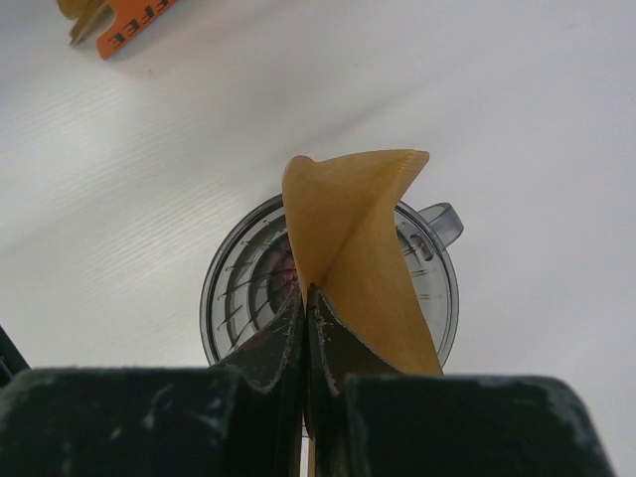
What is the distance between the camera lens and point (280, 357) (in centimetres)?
8.1

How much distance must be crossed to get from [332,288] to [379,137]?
0.792ft

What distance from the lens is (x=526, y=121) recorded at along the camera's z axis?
1.240ft

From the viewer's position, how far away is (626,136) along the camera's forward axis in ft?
1.29

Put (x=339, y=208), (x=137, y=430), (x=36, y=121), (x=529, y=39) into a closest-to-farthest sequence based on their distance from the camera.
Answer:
1. (x=137, y=430)
2. (x=339, y=208)
3. (x=36, y=121)
4. (x=529, y=39)

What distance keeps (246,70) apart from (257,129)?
52mm

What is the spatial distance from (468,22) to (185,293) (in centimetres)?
36.3

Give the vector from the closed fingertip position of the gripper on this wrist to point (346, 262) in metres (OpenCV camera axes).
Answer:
(0.015, -0.012, 0.007)

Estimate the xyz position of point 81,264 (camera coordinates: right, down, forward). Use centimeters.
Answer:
(-20.6, 2.0, 33.6)

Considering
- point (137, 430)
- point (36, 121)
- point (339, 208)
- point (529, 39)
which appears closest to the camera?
point (137, 430)

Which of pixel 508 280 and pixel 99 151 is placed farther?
pixel 508 280

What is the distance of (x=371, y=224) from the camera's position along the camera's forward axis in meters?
0.16

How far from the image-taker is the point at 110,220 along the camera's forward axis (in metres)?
0.34

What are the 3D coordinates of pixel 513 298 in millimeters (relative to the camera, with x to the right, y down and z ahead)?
(199, 58, 395)

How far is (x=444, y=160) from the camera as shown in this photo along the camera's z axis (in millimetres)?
371

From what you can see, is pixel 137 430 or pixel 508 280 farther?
pixel 508 280

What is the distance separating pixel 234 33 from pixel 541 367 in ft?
1.46

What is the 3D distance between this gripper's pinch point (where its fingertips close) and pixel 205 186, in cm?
22.8

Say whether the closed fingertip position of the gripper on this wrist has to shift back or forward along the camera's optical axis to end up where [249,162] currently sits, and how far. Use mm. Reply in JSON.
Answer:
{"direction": "forward", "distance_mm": 198}

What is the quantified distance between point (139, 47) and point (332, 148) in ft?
0.60

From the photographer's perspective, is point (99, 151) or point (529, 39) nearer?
point (99, 151)

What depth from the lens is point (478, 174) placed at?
0.38 m

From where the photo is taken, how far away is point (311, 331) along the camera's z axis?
0.323 ft

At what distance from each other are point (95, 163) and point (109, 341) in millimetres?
157

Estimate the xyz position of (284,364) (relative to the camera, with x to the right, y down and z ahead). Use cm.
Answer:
(-0.7, 2.4, 7.7)

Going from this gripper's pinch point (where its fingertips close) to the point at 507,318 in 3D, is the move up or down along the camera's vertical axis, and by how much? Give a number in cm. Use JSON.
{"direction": "down", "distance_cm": 5.8}

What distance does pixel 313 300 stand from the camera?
0.12 m
